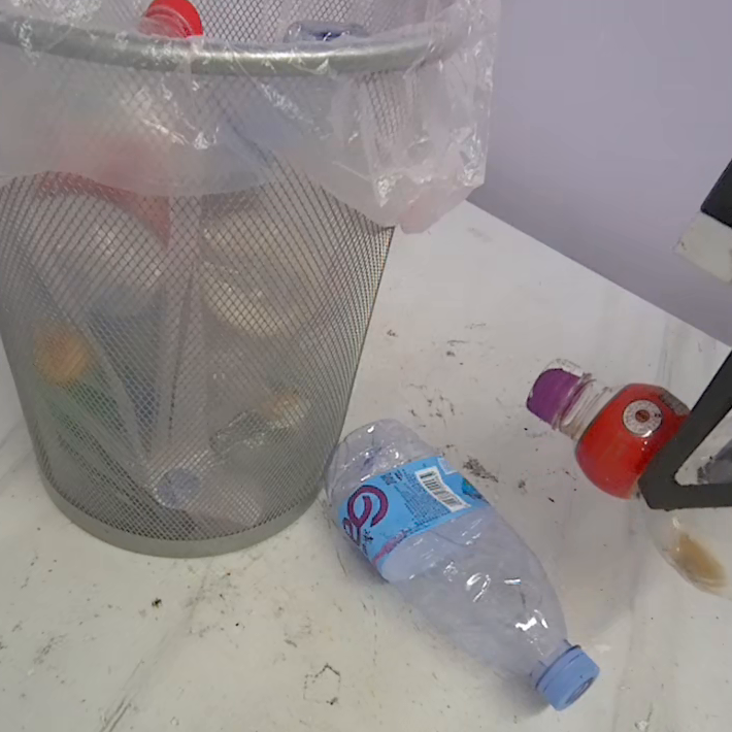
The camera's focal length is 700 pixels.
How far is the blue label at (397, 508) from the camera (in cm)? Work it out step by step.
Real span ≈ 7.9 cm
Opposite edges: (348, 537), (458, 473)
Span in the image = √((458 - 348)² + (537 - 473)²) = 127 px
Depth = focal length · real span / span in the image = 700 · 7.9 / 127 = 43.5 cm
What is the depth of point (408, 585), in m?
0.415
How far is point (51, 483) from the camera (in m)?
0.454
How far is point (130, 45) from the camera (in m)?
0.232
